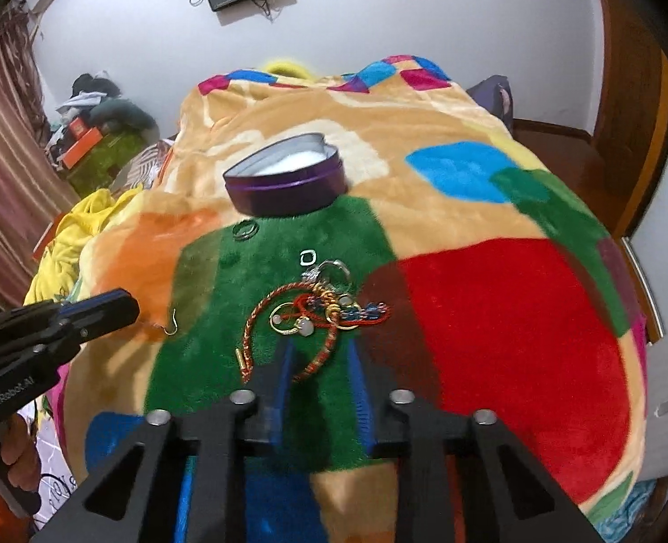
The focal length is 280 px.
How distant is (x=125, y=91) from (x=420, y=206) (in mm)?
2007

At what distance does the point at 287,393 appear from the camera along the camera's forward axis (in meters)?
0.081

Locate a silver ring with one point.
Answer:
(244, 230)

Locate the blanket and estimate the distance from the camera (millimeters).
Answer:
(504, 317), 115 millimeters

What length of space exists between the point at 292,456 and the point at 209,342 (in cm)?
7.7

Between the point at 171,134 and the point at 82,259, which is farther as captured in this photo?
the point at 171,134

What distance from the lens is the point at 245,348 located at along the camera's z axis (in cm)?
13.2

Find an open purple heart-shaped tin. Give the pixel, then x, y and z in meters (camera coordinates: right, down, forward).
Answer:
[288,194], at (-0.032, -0.054, 0.187)

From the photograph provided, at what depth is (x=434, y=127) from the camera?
248 mm

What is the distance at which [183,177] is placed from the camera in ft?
0.970

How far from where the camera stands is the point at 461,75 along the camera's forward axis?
1115mm

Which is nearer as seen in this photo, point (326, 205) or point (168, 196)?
point (326, 205)

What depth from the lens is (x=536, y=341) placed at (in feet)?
0.339

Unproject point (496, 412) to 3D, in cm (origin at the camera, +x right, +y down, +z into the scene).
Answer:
(7.0, 5.9, 9.1)

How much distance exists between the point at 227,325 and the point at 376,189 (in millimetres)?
140

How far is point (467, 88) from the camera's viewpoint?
46.01 inches

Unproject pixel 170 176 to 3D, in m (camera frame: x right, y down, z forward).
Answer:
(-0.221, -0.132, 0.312)

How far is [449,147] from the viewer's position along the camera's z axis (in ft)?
0.752

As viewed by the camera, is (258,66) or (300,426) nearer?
(300,426)

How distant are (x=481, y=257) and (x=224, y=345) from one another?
14.8 centimetres

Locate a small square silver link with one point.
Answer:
(308,257)
